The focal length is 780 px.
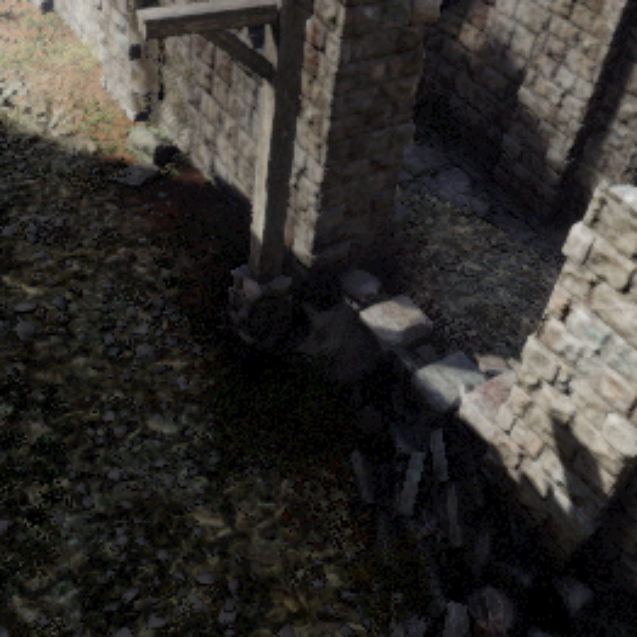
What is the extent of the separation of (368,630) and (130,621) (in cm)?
223

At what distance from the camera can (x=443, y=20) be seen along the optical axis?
13785 millimetres

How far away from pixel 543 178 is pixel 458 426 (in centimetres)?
556

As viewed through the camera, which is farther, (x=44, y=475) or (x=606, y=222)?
(x=44, y=475)

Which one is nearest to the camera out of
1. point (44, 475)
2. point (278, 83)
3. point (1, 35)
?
point (278, 83)

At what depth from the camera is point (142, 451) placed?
8921mm

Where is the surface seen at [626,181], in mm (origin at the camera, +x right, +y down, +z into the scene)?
(4892, -2198, 11853)

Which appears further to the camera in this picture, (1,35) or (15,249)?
(1,35)

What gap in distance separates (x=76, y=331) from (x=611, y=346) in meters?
6.60

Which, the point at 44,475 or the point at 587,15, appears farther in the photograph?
the point at 587,15

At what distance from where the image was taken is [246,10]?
264 inches

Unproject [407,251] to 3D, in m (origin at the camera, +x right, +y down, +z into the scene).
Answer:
(1.42, -1.09, 12.09)

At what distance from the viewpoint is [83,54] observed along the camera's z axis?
1481 cm

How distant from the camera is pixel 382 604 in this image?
7.86 meters

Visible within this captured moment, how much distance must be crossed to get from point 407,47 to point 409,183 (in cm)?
513

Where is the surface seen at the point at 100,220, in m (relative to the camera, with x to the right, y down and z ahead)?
(-3.18, -1.51, 11.66)

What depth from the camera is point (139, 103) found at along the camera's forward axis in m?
13.4

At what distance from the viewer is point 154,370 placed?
9764 mm

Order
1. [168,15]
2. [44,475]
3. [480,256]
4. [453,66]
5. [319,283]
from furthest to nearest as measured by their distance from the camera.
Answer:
[453,66] → [480,256] → [319,283] → [44,475] → [168,15]

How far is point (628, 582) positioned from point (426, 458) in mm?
2335

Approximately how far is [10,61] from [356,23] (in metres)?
9.24

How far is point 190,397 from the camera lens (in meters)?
9.56

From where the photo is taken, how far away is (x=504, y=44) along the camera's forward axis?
12.8 meters
